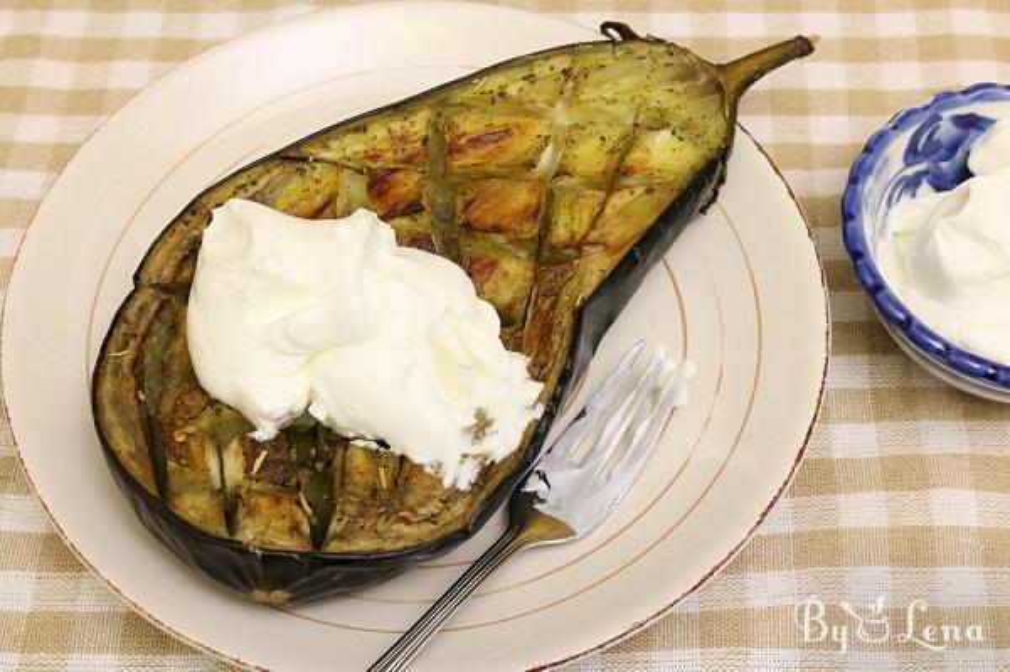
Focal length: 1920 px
Q: Going by actual dimensions, which is the bigger object here, the dollop of sour cream @ (356,337) or the baked eggplant half?
A: Probably the baked eggplant half.
Q: Planning a pinch grasp on the dollop of sour cream @ (356,337): how wide is it (centimeters)?
A: My estimate is 6.6cm.
Q: How far is it from the baked eggplant half @ (467,201) over to the dollop of sour cream @ (356,337) (centimeters)?
A: Somewhere around 7.7cm.
Q: How wide must the gripper open to fit around the baked eggplant half (centimeters)?
A: 11.5cm or so.
Q: What's the depth of the baked eggplant half in this frame (centimeters)?
A: That's 57.8cm.
